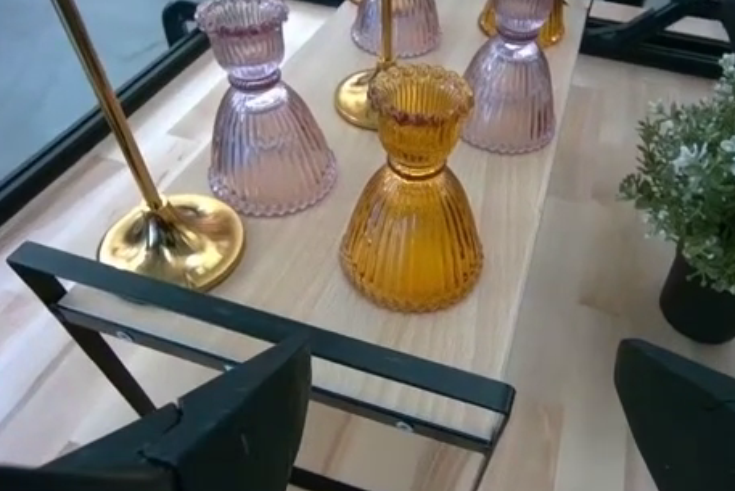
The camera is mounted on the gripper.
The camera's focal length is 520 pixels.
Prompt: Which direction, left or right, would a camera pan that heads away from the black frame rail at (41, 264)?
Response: Right.

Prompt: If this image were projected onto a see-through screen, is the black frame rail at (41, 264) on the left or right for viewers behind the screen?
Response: Right.

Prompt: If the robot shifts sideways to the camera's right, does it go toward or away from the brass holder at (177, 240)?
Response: Away from.

